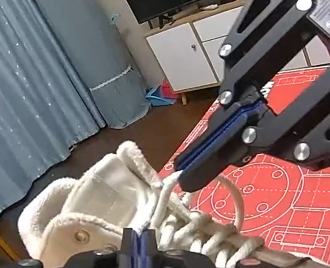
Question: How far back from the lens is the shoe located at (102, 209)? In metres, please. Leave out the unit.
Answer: 0.187

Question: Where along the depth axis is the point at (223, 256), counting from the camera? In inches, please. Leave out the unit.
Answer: 6.9

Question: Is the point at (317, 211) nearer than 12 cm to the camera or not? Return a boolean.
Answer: False

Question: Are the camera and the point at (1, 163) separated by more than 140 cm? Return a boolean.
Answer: True

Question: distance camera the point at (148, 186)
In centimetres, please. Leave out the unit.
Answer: 20.3

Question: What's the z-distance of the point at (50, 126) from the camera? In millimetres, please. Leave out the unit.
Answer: 2601

